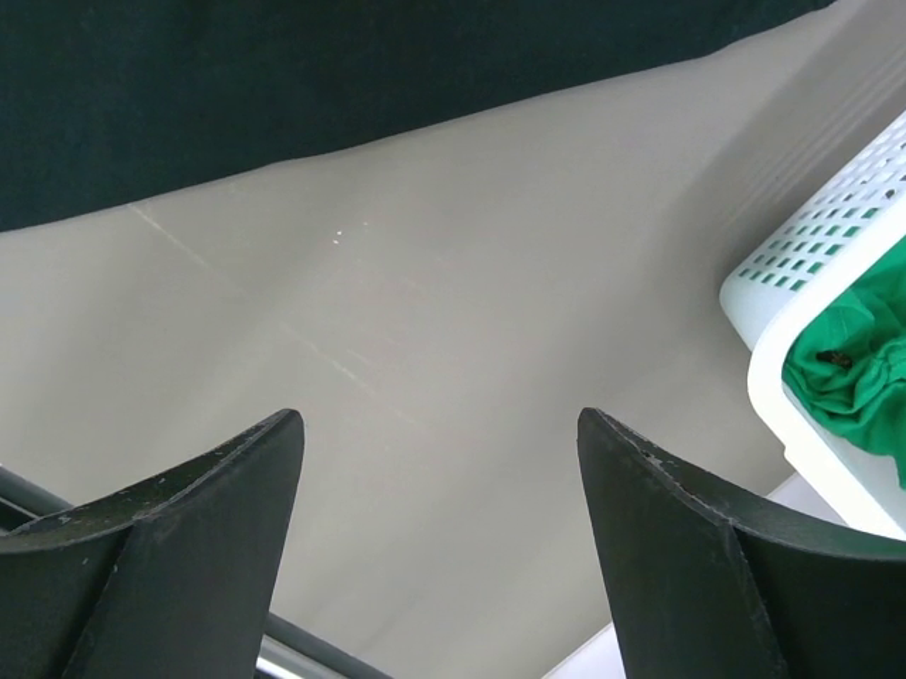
Question: Does reaching the black cloth at <133, 99> mean moving the hand left or right?
Answer: In this image, the black cloth at <133, 99> sits on the gripper's left.

Question: Tool tip moves 3 in along its heading. Still short of the black cloth at <133, 99> afterwards? Answer yes or no.
Answer: Yes.

